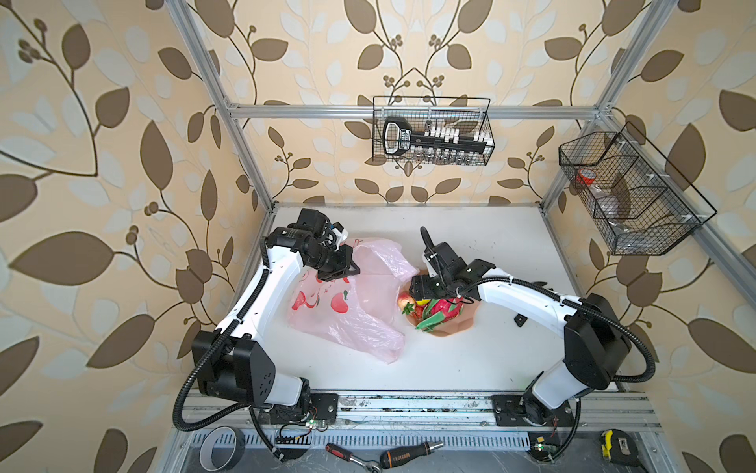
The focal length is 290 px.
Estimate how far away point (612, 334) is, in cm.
46.3
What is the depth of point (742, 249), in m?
0.565
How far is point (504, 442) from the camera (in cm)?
71.2
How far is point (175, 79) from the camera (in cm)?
74.2
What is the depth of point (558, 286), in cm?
97.4
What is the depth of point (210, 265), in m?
0.895
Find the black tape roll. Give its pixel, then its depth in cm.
(207, 444), 67.7 cm
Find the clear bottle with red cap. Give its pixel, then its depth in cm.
(612, 205), 80.2 cm
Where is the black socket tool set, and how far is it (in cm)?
(434, 143), 85.7 cm
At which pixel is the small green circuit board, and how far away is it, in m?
(541, 442), 0.722 m
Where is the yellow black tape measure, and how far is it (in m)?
(617, 445), 0.681 m
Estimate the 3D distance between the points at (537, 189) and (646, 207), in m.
0.486
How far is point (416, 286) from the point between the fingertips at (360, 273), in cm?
15.6
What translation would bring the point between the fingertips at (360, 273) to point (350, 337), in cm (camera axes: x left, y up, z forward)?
2.2, -16.4, -2.9
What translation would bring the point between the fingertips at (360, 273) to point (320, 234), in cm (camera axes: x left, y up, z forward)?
8.0, 10.5, -11.7
